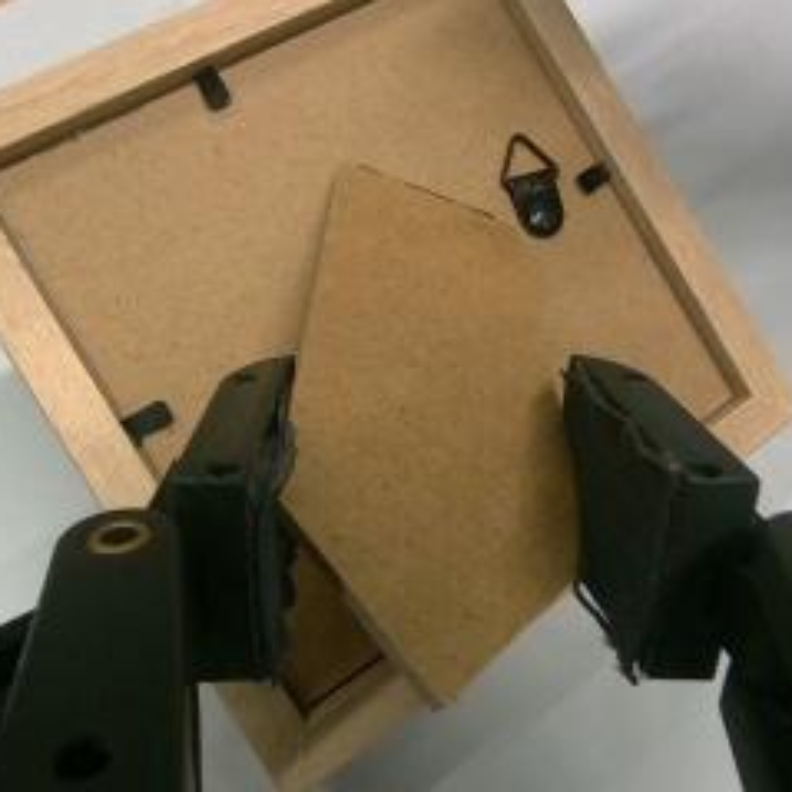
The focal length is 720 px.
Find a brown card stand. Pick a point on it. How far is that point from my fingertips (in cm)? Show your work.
Where the fingertips would meet: pixel (426, 442), depth ≈ 11.4 cm
Brown card stand: pixel (405, 495), depth ≈ 8.4 cm
Ahead = object depth - fingertip depth = 8.4 - 11.4 = -3.0 cm
Right of the fingertips ≈ -0.5 cm
Down from the fingertips ≈ 0.4 cm
Total distance = √(ahead² + right² + down²) = √((-3.0)² + (-0.5)² + 0.4²) = 3.1 cm
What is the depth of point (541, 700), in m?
0.137
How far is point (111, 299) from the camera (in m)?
0.107
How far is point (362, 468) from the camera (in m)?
0.084
